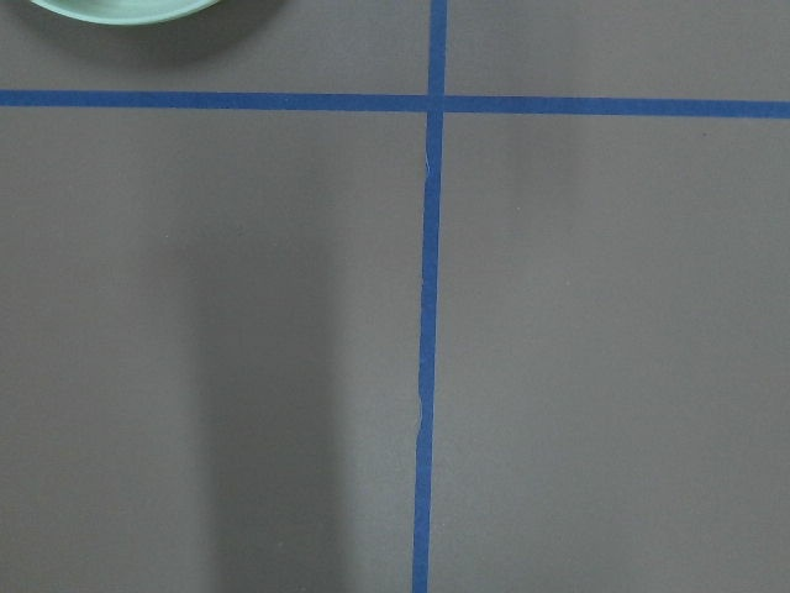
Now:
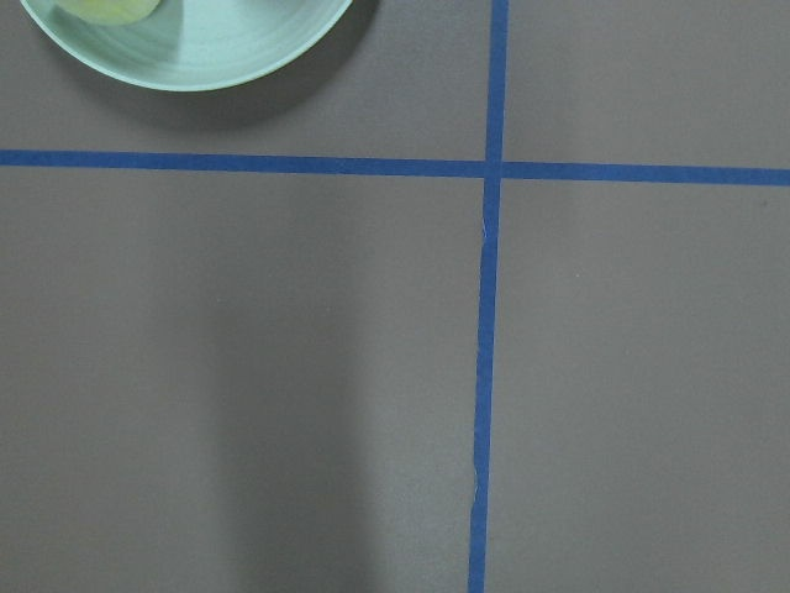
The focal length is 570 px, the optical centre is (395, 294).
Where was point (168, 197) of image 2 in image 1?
[116, 134]
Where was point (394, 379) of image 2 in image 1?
[341, 312]
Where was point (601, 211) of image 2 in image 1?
[542, 144]
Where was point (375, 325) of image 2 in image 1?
[322, 259]
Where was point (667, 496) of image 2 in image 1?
[606, 423]
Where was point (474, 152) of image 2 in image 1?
[417, 86]
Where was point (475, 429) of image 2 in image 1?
[421, 360]
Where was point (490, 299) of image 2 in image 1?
[434, 233]
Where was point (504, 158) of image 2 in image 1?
[446, 92]
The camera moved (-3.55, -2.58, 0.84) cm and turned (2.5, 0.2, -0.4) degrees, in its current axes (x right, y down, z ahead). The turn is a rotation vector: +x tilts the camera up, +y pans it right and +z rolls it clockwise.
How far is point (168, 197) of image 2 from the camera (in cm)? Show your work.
Match in image 1: (116, 134)
Lens distortion: small
Corrected for the turn = (116, 134) rotated by (-2.5, -0.2, 0.4) degrees = (118, 158)
Parallax in x = 118 − 168 = -50 px
Pixels from centre = 118 − 395 = -277 px
Depth = (focal length × move right − pixels from centre × move ahead) ÷ parallax = (570 × (-3.55) − (-277) × 0.84) ÷ (-50) = (-2023.5 − (-232.68)) ÷ (-50) = -1790.82 ÷ (-50) = 35.8 cm
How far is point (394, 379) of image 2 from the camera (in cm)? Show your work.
Match in image 1: (341, 312)
Lens distortion: small
Corrected for the turn = (341, 312) rotated by (-2.5, -0.2, 0.4) degrees = (339, 337)
Parallax in x = 339 − 394 = -55 px
Pixels from centre = 339 − 395 = -56 px
Depth = (focal length × move right − pixels from centre × move ahead) ÷ parallax = (570 × (-3.55) − (-56) × 0.84) ÷ (-55) = (-2023.5 − (-47.04)) ÷ (-55) = -1976.46 ÷ (-55) = 35.9 cm
